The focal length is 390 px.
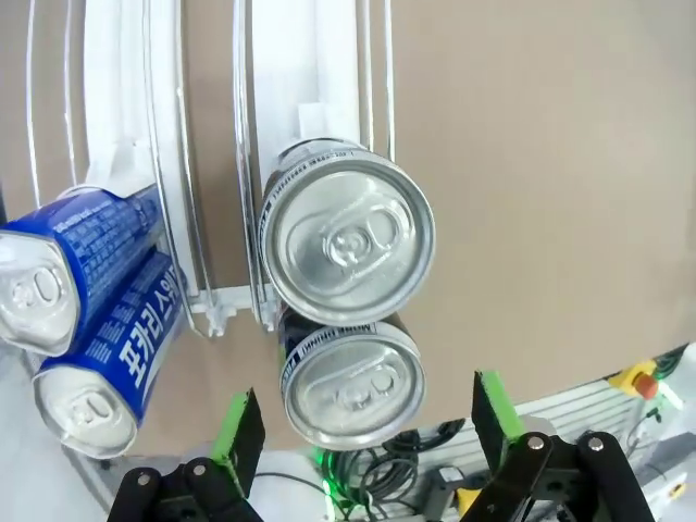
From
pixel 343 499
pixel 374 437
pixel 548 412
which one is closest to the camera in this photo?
pixel 374 437

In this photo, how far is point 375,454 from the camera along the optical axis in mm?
532

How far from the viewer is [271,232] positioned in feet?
0.37

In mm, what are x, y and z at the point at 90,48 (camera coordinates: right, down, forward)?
(-173, -152, 182)

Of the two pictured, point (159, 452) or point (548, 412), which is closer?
point (159, 452)

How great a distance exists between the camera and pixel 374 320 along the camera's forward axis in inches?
5.09

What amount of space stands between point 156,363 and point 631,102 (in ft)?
1.36

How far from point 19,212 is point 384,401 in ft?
0.95

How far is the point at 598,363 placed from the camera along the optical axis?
15.04 inches

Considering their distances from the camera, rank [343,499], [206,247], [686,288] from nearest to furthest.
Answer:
[206,247] → [686,288] → [343,499]

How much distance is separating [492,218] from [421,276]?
0.618 ft

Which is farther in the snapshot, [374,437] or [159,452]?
[159,452]

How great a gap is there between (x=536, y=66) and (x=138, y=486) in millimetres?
334

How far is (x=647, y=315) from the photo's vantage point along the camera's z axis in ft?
1.23

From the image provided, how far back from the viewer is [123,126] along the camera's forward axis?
0.684 ft

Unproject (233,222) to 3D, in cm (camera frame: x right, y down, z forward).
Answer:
(-8.1, -3.9, 25.1)

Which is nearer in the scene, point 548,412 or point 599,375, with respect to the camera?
point 599,375

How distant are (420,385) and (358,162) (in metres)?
0.09

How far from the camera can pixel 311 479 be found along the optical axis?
1.598ft

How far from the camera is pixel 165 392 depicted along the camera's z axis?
293 mm

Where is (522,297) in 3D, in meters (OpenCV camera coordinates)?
(0.146, 0.014, 0.322)

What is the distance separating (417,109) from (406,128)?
0.02m

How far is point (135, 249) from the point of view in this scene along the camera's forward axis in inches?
6.88
